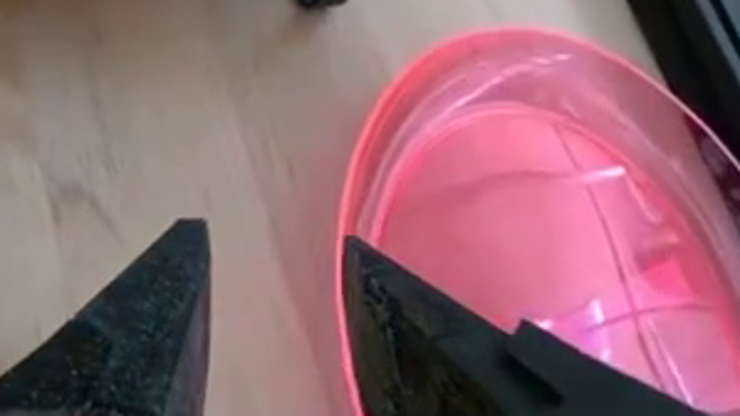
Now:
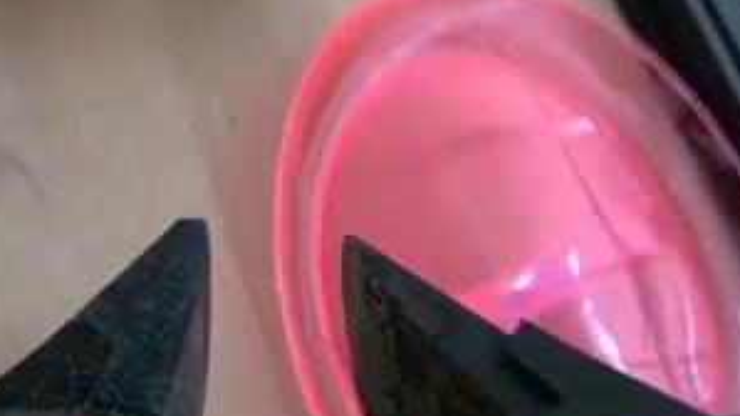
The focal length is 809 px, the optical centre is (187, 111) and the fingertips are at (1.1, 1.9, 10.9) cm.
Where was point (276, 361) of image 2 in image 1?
[328, 384]
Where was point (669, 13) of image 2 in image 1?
[709, 70]
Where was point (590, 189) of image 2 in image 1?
[612, 234]
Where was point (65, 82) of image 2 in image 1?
[133, 120]
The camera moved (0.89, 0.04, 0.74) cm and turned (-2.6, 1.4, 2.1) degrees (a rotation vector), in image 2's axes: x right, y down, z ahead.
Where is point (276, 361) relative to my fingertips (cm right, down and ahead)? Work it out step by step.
Same point in image 1: (328, 384)
Lens distortion: small
Corrected for the turn = (328, 384) rotated by (2.6, -1.4, -2.1) degrees = (315, 338)
Disparity in x = 315 - 276 = 39 px
Pixels from centre = 315 - 187 = 128 px
Depth = (focal length * move right - pixels from centre * move ahead) / disparity = (809 * 0.89 - 128 * 0.74) / 39 = (720.01 - 94.72) / 39 = 625.29 / 39 = 16.0 cm
Right of the camera = (x - centre x) * depth / focal length = (276 - 187) * 16.0 / 809 = 1.8 cm
Down from the camera = (y - centre y) * depth / focal length = (361 - 111) * 16.0 / 809 = 4.9 cm
From the fingertips = (right, down, depth) - fingertips = (1.8, 4.9, 16.0) - (1.1, 1.9, 10.9) = (0.7, 3.0, 5.1) cm
If I closed now, would that point be between the fingertips? no
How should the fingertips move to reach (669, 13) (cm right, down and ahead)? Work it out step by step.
Same point in image 1: (709, 70)
Lens distortion: small, but there's too little parallax to triangulate reliably
Estimated depth: about 23.3 cm
Right of the camera = (x - centre x) * depth / focal length = (669 - 187) * 23.3 / 809 = 13.9 cm
Down from the camera = (y - centre y) * depth / focal length = (13 - 111) * 23.3 / 809 = -2.8 cm
From the fingertips = (right, down, depth) - fingertips = (13.9, -2.8, 23.3) - (1.1, 1.9, 10.9) = (12.8, -4.7, 12.4) cm
If I closed now, would that point be between the fingertips? no
